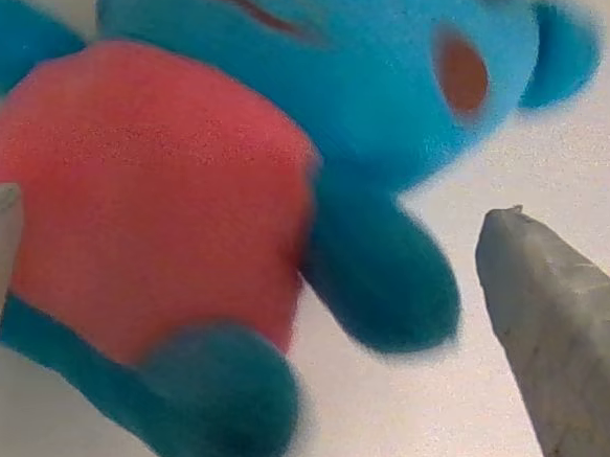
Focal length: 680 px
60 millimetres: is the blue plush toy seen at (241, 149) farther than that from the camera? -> yep
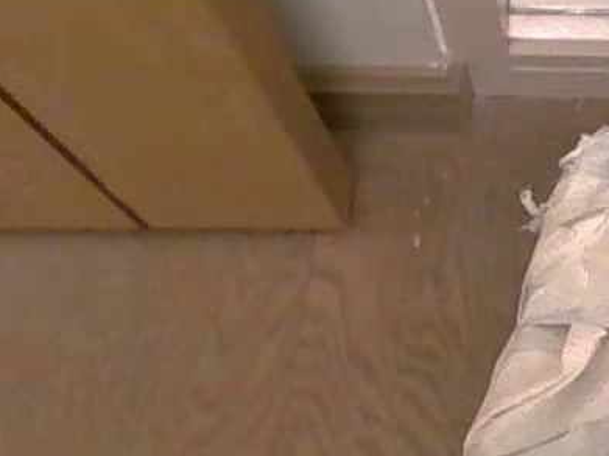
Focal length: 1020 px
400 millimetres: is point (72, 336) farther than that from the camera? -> yep
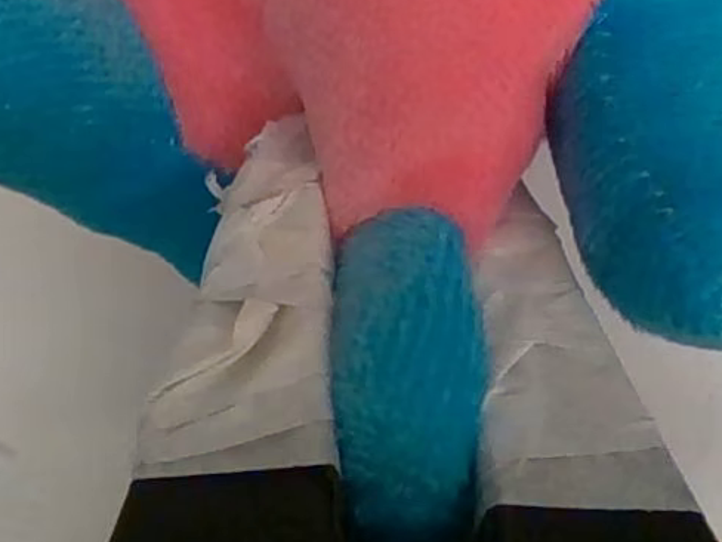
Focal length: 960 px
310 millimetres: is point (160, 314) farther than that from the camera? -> nope
